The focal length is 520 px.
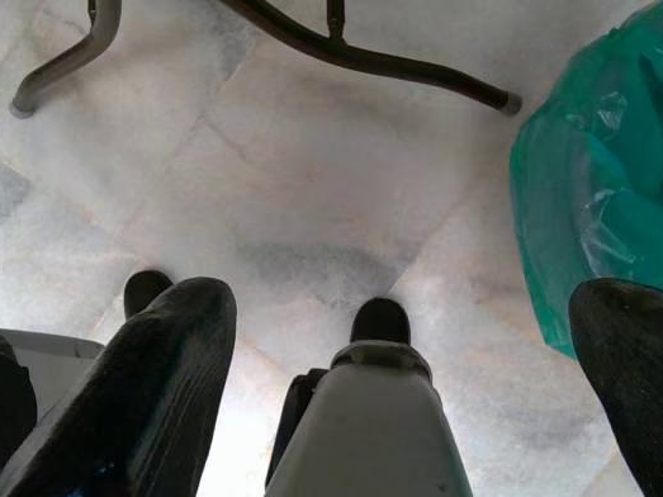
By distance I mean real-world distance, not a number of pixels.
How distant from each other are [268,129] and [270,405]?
33.8 cm

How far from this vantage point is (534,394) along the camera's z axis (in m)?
0.59

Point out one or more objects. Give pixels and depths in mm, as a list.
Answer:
- table legs (340, 50): 482 mm
- green bag (631, 161): 335 mm

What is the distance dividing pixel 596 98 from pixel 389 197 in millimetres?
302

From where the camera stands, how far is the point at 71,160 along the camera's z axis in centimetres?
64.8

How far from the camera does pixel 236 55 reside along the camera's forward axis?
2.061 feet

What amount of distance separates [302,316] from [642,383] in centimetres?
55.5

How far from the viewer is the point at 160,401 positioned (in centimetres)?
6.3

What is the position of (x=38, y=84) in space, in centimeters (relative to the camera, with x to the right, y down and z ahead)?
(-32.3, -18.1, 55.9)

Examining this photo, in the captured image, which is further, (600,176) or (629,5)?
(629,5)

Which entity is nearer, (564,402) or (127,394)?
(127,394)

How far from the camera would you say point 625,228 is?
0.32 metres

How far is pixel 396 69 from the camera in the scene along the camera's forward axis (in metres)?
0.51

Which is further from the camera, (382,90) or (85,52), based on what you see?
(382,90)

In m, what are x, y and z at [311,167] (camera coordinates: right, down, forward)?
(-0.025, -0.098, 0.622)

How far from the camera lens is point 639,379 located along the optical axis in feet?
0.26

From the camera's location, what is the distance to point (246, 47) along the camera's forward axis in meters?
0.63

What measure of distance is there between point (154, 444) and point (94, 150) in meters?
0.67
